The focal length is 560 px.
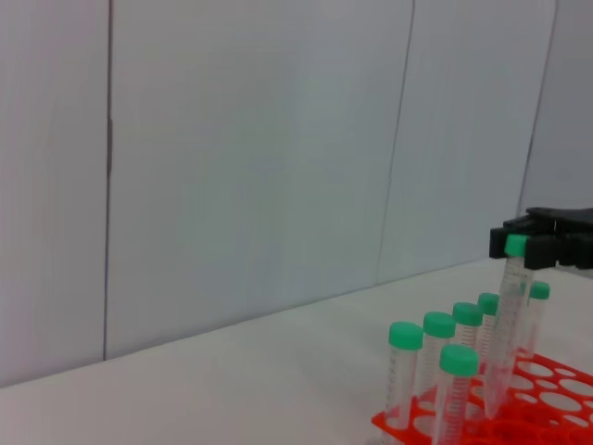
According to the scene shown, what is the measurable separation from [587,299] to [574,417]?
0.487 m

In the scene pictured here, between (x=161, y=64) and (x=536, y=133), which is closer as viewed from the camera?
(x=161, y=64)

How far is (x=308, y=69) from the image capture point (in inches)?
23.28

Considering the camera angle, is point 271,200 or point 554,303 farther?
point 554,303

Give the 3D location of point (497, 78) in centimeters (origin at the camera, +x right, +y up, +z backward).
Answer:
(30.8, 21.9, -84.9)

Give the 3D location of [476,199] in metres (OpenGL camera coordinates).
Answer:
(0.296, 0.040, -0.902)

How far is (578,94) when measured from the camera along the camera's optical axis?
36.15 inches

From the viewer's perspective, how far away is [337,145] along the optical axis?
2.137ft

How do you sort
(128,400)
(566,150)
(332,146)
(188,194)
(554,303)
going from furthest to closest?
(566,150), (554,303), (332,146), (188,194), (128,400)

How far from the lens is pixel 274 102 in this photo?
57.2 centimetres

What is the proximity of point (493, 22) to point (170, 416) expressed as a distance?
686 millimetres

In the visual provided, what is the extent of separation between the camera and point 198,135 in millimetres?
520

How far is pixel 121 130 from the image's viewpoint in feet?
1.538

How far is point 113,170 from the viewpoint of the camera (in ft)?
1.550

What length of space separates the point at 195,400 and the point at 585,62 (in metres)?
0.812

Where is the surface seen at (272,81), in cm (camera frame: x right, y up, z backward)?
(-1.7, 14.3, -56.3)

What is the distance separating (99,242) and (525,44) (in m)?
0.724

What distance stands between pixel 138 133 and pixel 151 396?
8.53 inches

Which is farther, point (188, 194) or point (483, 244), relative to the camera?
point (483, 244)

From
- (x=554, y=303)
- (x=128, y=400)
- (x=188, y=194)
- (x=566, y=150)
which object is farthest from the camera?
(x=566, y=150)

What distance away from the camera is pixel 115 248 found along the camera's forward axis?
491 millimetres

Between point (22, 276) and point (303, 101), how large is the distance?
0.320 m

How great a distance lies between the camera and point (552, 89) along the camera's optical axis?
0.945 metres
